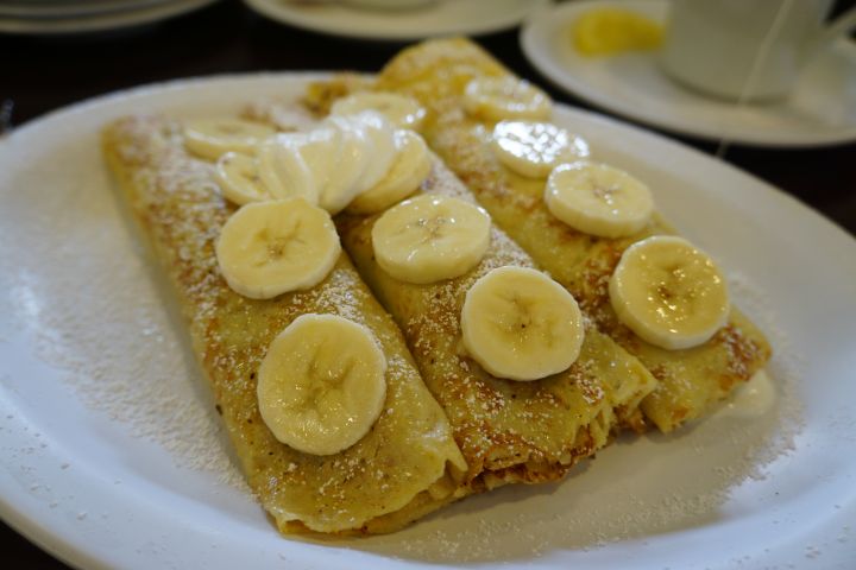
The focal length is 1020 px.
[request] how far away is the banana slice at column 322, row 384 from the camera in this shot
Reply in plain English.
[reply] The camera is separated from the banana slice at column 322, row 384 by 22.6 centimeters.
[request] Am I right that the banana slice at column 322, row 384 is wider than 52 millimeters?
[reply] Nope.
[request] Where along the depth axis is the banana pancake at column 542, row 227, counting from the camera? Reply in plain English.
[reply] The distance between the lens and the banana pancake at column 542, row 227 is 27.7 centimeters.
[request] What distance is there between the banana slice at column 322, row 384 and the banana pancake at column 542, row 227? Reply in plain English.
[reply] The banana pancake at column 542, row 227 lies at a distance from the banana slice at column 322, row 384 of about 8.4 centimeters.
